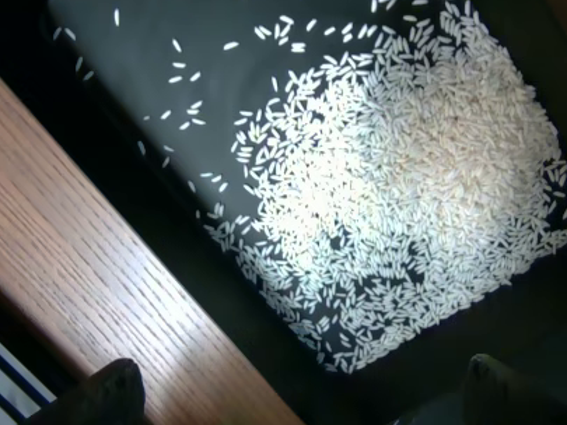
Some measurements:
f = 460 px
The distance between the lens and the surface at [483, 284] is 0.235 m.
Seen from the camera, the surface at [231, 113] lies at a depth of 0.224 m.
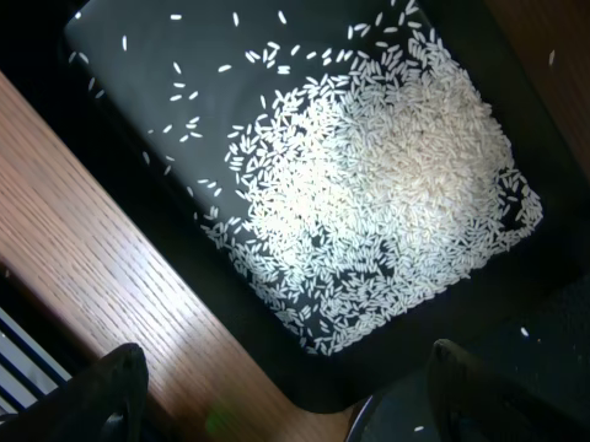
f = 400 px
The distance between the lens and the surface at [21, 244] is 0.246 m.
Seen from the camera, the surface at [484, 233] lies at a depth of 0.233 m.
